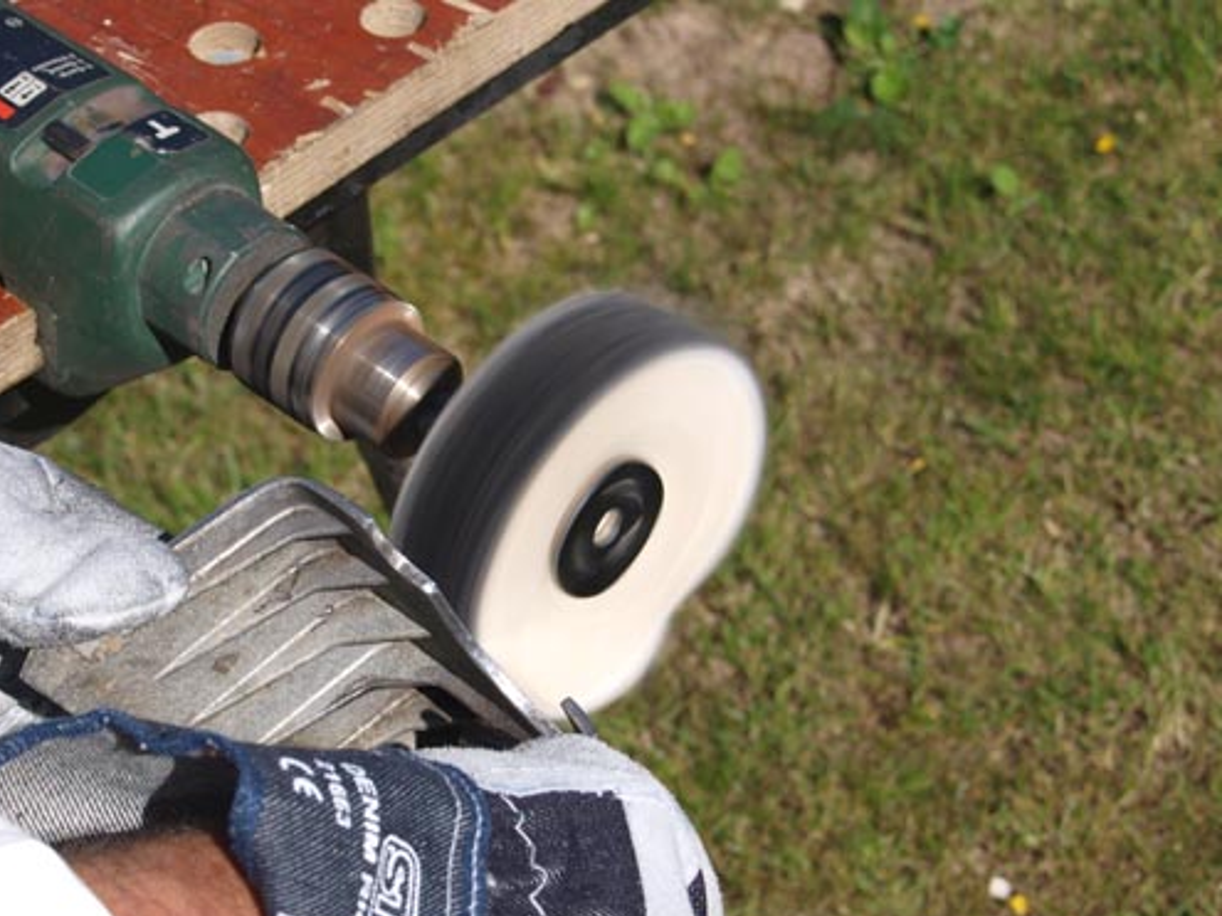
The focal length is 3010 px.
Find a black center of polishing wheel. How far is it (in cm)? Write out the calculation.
Position in the image: (608, 529)
Opposite edges: (571, 593), (650, 467)
Apparent size = √((650 − 571)² + (593 − 467)²) = 149 px
True size ≈ 4.2 cm
Distance from the camera = focal length × true size / apparent size = 3010 × 4.2 / 149 = 84.8 cm
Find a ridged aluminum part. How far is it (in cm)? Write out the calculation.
Position in the image: (295, 638)
Opposite edges: (33, 653), (517, 687)
Apparent size = √((517 − 33)² + (687 − 653)²) = 485 px
True size ≈ 12.4 cm
Distance from the camera = focal length × true size / apparent size = 3010 × 12.4 / 485 = 77.0 cm
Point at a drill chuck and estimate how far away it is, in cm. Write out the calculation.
Position in the image: (339, 354)
Opposite edges: (245, 295), (438, 411)
Apparent size = √((438 − 245)² + (411 − 295)²) = 225 px
True size ≈ 5.6 cm
Distance from the camera = focal length × true size / apparent size = 3010 × 5.6 / 225 = 74.9 cm
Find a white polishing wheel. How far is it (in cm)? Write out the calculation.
Position in the image: (586, 492)
Opposite edges: (502, 665), (670, 314)
Apparent size = √((670 − 502)² + (665 − 314)²) = 389 px
True size ≈ 10.8 cm
Distance from the camera = focal length × true size / apparent size = 3010 × 10.8 / 389 = 83.6 cm
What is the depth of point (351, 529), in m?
0.753
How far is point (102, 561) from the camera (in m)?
0.685
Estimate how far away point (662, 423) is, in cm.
85.0
